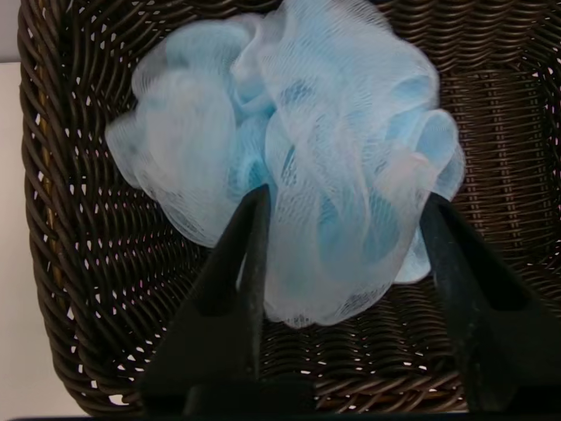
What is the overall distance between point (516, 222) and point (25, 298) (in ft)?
1.092

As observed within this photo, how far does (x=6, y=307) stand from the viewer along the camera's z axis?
0.886ft

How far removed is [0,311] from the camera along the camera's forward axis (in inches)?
10.64

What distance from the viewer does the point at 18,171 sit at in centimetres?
27.8

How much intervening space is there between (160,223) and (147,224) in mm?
13

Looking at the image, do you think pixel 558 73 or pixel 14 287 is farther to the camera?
pixel 14 287

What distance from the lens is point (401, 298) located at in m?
0.210

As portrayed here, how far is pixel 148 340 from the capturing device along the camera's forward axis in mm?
180

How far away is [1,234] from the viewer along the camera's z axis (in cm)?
27.5

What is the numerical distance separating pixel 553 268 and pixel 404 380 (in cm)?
14.6

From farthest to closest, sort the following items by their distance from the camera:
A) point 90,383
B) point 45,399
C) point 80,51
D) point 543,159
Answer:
point 45,399 → point 543,159 → point 80,51 → point 90,383

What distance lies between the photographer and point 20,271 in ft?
0.891

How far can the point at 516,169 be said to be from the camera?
235 millimetres

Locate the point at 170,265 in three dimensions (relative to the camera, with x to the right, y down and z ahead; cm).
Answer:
(-6.2, 3.1, 22.0)

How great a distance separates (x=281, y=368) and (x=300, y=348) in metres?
0.016

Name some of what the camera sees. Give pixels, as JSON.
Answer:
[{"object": "light-blue bath pouf", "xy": [293, 128]}]

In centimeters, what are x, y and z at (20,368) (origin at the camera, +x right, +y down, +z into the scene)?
(-17.2, 10.6, 26.6)

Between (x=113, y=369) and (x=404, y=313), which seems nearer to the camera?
(x=113, y=369)
